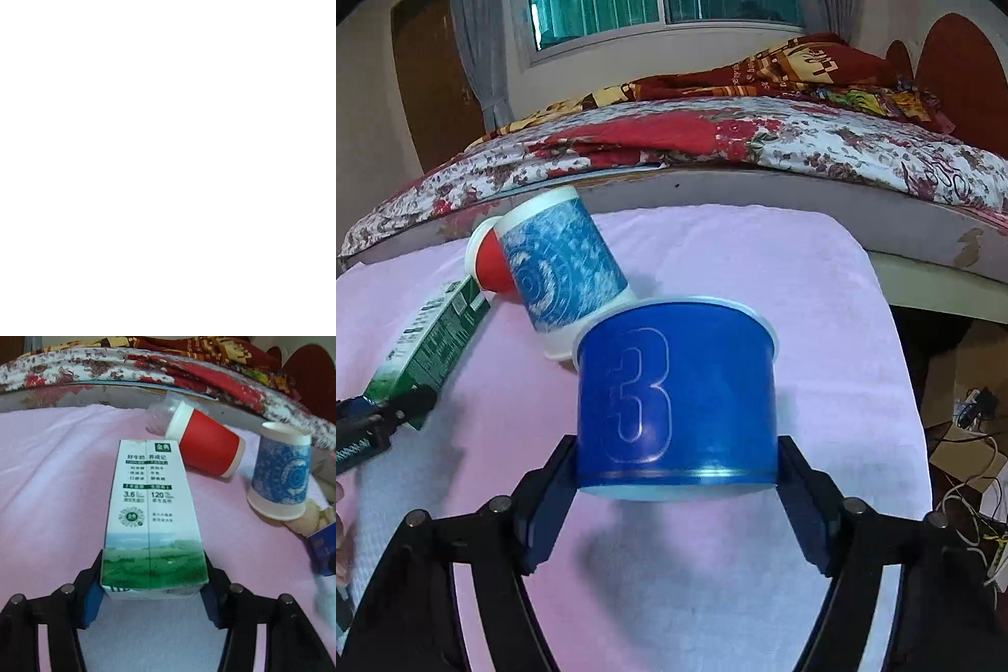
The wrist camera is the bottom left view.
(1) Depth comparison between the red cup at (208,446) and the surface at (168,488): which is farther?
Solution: The red cup at (208,446) is the more distant one.
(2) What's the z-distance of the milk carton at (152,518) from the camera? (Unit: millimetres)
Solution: The camera is 105 mm from the milk carton at (152,518).
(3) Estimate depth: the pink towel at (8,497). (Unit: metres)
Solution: Its depth is about 0.126 m.
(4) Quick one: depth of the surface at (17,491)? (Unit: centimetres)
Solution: It's roughly 13.3 cm from the lens.
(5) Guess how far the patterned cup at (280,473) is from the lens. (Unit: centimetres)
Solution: It's about 14.4 cm away.
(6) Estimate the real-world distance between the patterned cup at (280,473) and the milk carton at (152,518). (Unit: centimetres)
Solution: Roughly 12.5 cm in a straight line.
